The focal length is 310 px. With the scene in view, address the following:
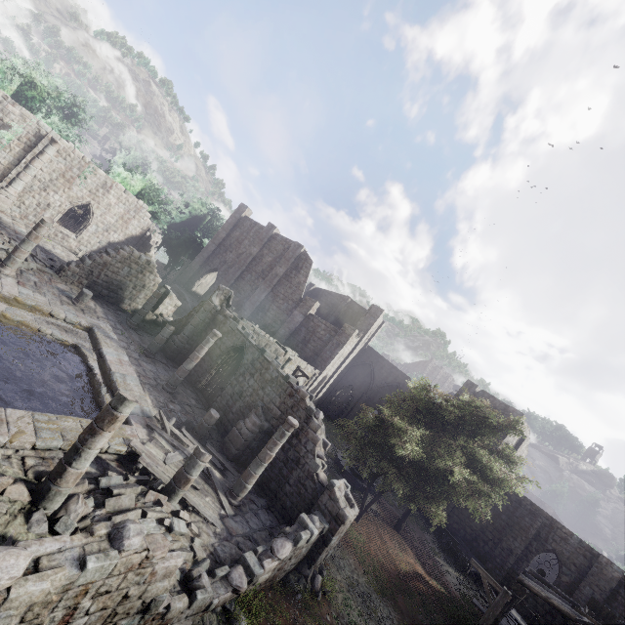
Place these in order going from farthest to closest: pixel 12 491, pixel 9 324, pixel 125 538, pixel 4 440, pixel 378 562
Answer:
pixel 378 562
pixel 9 324
pixel 4 440
pixel 12 491
pixel 125 538

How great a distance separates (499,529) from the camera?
85.8 ft

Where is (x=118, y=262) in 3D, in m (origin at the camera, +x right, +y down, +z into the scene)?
(-13.08, -3.39, 21.09)

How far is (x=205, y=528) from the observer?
10312mm

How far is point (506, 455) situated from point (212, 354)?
833 inches

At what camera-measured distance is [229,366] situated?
19.1 metres

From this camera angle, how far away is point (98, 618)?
5.44 meters

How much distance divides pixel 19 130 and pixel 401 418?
32.8 meters

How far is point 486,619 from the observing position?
38.4 feet

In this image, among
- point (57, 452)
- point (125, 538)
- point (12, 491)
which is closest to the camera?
point (125, 538)

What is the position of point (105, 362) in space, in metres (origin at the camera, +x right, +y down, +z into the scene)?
(-9.36, 2.28, 14.16)

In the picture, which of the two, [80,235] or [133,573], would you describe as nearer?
[133,573]

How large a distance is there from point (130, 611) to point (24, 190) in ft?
95.1

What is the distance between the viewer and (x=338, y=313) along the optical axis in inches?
1585

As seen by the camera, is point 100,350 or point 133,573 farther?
point 100,350

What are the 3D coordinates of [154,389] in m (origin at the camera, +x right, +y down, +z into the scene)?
(-7.88, 3.83, 15.61)

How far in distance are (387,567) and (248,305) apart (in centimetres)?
2447

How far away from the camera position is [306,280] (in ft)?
108

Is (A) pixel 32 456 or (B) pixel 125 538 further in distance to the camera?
(A) pixel 32 456

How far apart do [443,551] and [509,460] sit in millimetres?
10494

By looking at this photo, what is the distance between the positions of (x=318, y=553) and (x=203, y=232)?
43963 millimetres

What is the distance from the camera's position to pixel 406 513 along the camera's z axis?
74.2ft

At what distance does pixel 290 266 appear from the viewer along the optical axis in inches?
1323
